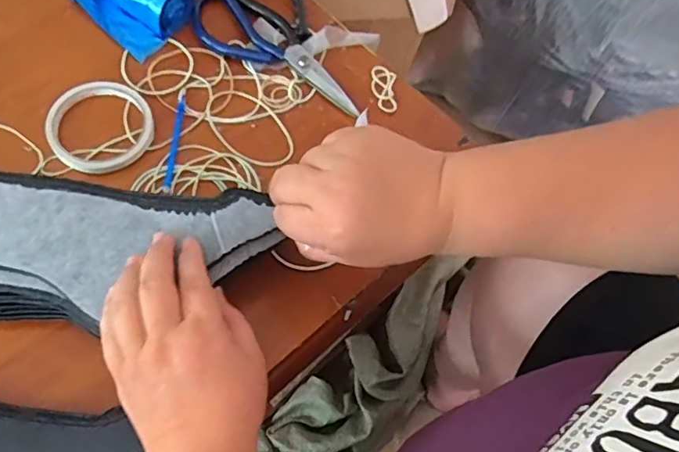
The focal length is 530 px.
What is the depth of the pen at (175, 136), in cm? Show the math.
Edges: (183, 91), (166, 192)
True span across the line of sight ≈ 9.0 cm
Span in pixels = √((183 - 166)² + (192 - 91)²) = 102 px
Distance = focal length × true span / span in pixels = 530 × 9.0 / 102 = 46.8 cm
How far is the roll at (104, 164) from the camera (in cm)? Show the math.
Edges: (44, 128), (154, 128)
True span across the line of sight ≈ 9.5 cm
Span in pixels = 154 - 44 = 110 px
Distance = focal length × true span / span in pixels = 530 × 9.5 / 110 = 45.8 cm
